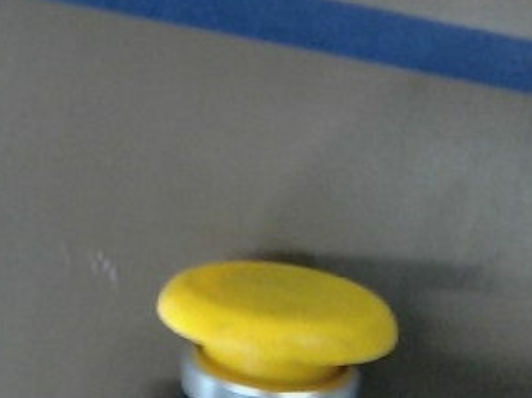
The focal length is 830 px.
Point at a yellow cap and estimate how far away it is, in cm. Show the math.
Location: (275, 326)
Endpoints: (160, 314), (395, 340)
Apparent size = sqrt((395 - 160)^2 + (340 - 314)^2) = 236 px
Actual size: about 4.0 cm
Distance = focal length * actual size / apparent size = 830 * 4.0 / 236 = 14.1 cm
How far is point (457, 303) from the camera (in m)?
0.16
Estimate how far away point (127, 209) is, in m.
0.16
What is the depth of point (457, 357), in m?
0.17
